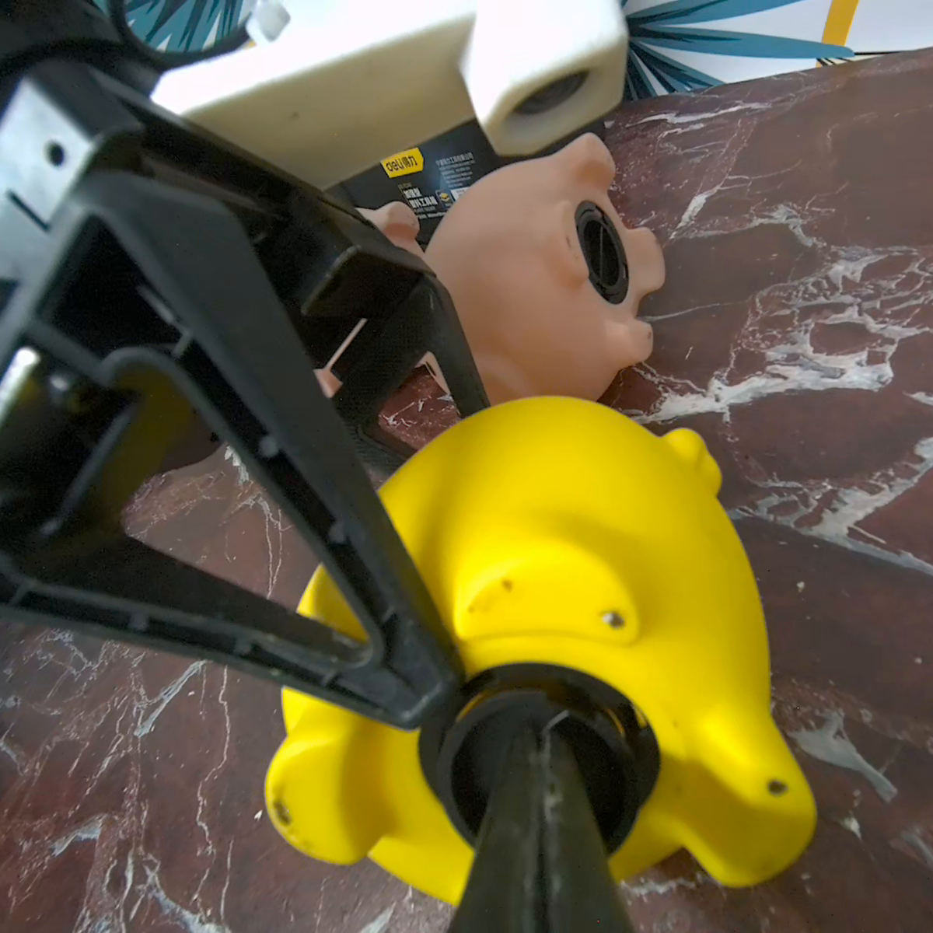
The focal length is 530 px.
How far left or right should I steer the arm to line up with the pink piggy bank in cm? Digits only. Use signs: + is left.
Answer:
0.5
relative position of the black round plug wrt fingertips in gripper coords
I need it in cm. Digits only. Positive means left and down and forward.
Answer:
(1.1, -0.6, -0.1)
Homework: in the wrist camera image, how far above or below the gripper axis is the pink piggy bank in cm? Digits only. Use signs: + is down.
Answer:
-5.1
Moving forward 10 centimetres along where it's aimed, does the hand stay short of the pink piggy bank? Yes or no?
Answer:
yes
